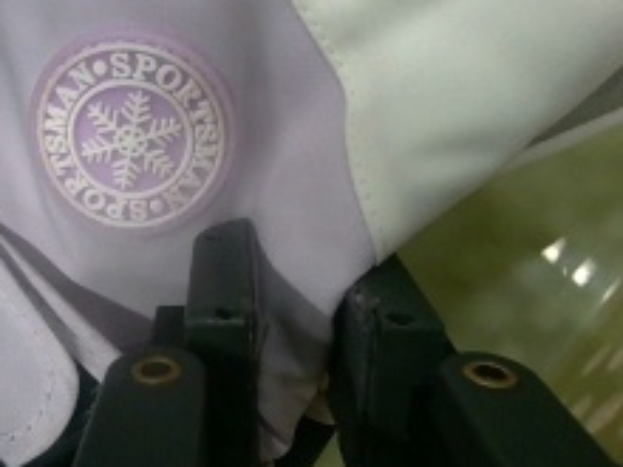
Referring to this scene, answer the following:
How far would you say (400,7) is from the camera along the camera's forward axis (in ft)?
0.27

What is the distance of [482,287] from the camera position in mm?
165

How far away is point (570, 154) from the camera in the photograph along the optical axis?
0.567 feet

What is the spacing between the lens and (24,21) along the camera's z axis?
0.08 m

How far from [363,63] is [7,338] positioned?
0.201 ft

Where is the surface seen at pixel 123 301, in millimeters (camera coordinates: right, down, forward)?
(-28, 10, 90)

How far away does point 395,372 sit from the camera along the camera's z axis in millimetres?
78

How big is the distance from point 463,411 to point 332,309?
2.8 cm

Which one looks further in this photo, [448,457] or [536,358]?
[536,358]

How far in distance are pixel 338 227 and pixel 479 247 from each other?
0.09 meters

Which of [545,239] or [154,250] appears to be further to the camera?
[545,239]

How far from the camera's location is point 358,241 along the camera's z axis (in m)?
0.09

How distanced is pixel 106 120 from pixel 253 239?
27mm

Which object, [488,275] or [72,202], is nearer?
[72,202]

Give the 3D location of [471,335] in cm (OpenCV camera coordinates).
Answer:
(4.0, 2.6, 16.2)

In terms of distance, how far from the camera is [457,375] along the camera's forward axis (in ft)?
0.24

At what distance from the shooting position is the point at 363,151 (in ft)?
0.28

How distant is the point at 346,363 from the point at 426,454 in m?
0.01

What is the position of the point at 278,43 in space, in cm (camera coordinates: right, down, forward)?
(-0.5, -2.6, 8.4)

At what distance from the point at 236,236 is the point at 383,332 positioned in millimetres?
26

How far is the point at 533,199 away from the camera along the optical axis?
170 millimetres
